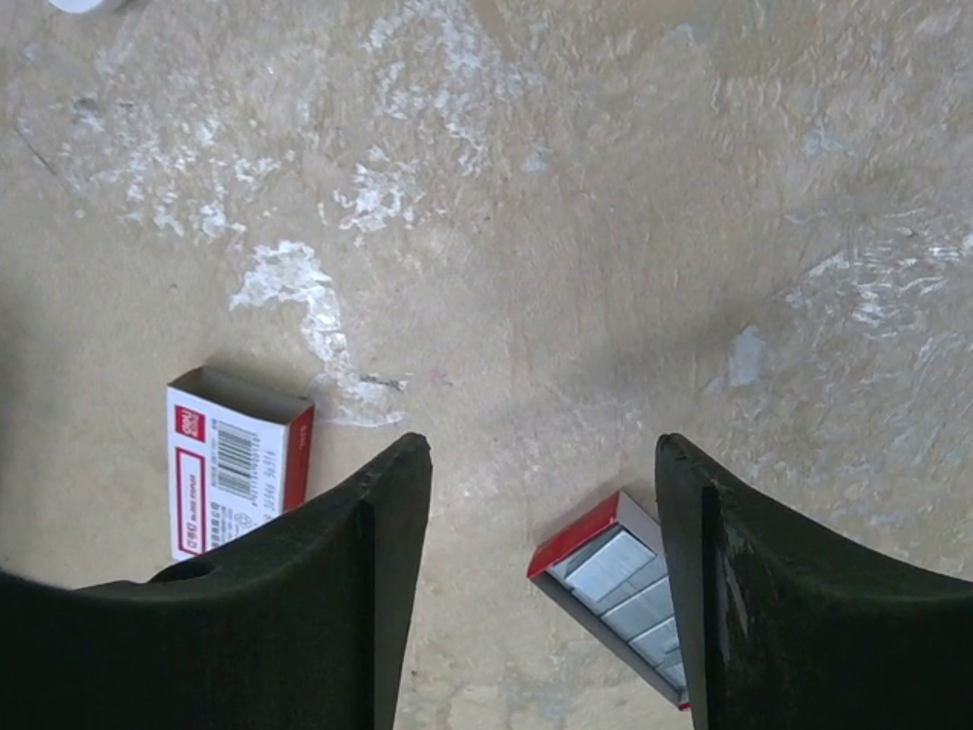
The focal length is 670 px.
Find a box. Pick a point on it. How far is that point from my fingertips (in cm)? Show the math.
Where the fingertips would meet: at (542, 446), depth ≈ 15.0 cm
Box: at (237, 424), depth ≈ 18.6 cm
Ahead = object depth - fingertip depth = 18.6 - 15.0 = 3.6 cm
Right of the fingertips ≈ -8.6 cm
Down from the fingertips ≈ -0.2 cm
Distance = √(ahead² + right² + down²) = √(3.6² + (-8.6)² + (-0.2)²) = 9.3 cm
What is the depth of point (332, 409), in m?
0.20
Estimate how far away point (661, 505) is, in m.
0.14
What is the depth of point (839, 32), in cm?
13.2
